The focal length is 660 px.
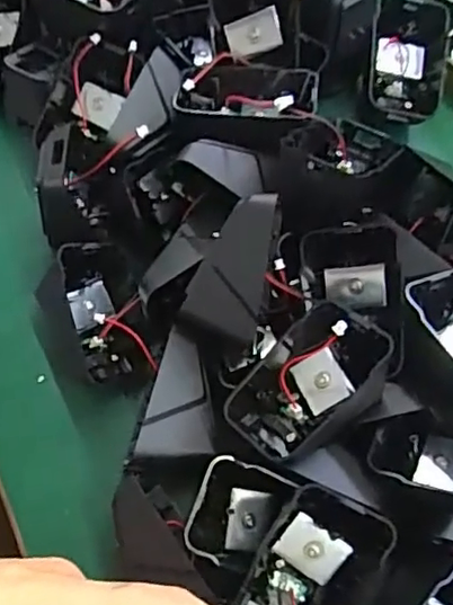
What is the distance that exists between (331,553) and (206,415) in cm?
8.3

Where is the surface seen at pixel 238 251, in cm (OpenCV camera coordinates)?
(0.4, -2.0, 29.4)

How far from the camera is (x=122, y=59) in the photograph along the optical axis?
38.2 centimetres

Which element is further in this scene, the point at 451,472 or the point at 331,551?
the point at 451,472

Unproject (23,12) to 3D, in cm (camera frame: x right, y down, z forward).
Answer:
(-11.9, -16.4, 40.3)

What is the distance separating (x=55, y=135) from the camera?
0.322 metres

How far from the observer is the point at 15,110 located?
1.286 ft

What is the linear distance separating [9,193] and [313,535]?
25.2 cm

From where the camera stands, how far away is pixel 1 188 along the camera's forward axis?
0.383 meters

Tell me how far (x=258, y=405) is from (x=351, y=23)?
0.225 m

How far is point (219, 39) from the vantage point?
37.8 centimetres

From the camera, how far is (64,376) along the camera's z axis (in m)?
0.340

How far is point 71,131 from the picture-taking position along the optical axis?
330 millimetres

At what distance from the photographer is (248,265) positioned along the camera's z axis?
0.959 feet

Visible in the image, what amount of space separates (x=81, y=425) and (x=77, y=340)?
4.6 cm

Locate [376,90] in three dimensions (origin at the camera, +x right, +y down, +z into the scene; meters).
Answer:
(0.085, -0.119, 0.407)

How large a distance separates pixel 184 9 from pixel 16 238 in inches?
6.38

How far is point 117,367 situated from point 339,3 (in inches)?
8.80

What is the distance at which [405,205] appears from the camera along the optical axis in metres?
0.367
